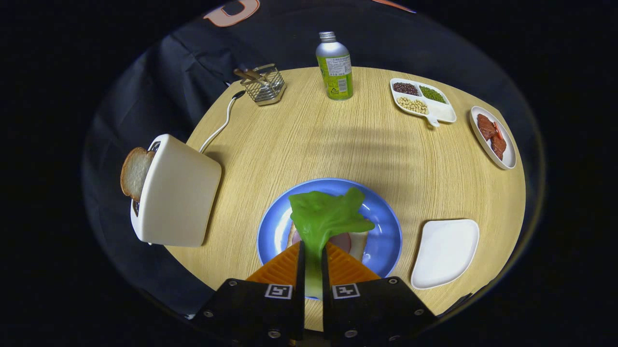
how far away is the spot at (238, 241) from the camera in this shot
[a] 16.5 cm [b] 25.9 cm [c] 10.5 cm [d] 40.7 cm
b
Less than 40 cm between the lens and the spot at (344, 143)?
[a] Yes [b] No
a
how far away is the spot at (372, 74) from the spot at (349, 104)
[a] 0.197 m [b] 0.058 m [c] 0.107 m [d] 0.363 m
a
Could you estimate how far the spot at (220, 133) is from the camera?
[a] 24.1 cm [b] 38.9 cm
b
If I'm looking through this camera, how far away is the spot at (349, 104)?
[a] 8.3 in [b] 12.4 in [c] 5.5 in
b
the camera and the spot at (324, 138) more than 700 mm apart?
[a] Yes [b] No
b
